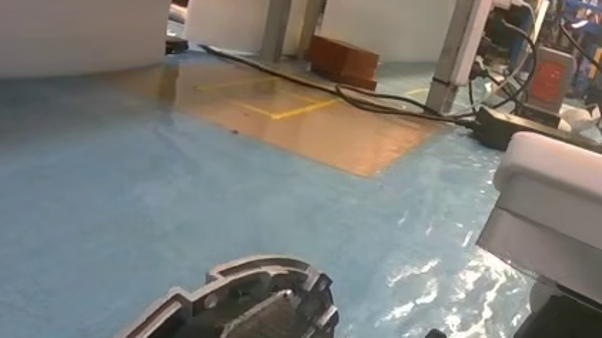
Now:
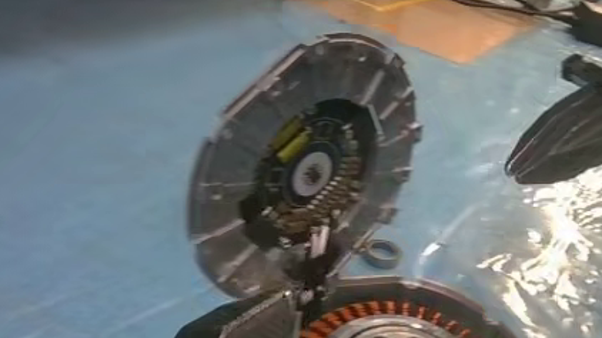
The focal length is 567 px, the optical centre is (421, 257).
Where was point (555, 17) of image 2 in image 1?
[458, 123]
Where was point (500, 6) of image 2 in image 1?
[401, 112]
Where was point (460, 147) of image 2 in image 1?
[370, 286]
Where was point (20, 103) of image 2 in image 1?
out of view
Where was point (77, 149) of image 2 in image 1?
out of view
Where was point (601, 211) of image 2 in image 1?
out of view
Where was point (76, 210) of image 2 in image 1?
out of view
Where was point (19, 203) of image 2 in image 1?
out of view
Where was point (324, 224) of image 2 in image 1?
out of view
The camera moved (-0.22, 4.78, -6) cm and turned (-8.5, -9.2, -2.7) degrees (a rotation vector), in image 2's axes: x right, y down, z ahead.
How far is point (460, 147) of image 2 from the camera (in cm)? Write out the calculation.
Match in image 1: (370, 286)
Lens distortion: small
With the camera's turn undone = (370, 286) rotated by (8.5, 9.2, 2.7) degrees = (462, 201)
Parallax in y = 201 - 147 = 54 px
Pixels from centre = 201 - 257 = -56 px
Depth = (focal length × move down - pixels from centre × move ahead) / parallax = (567 × 4.78 - (-56) × (-6)) / 54 = (2710.26 - 336) / 54 = 2374.26 / 54 = 44.0 cm
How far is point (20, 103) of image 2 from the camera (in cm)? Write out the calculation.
Match in image 1: out of view, so can't triangulate
Depth ≈ 34.1 cm
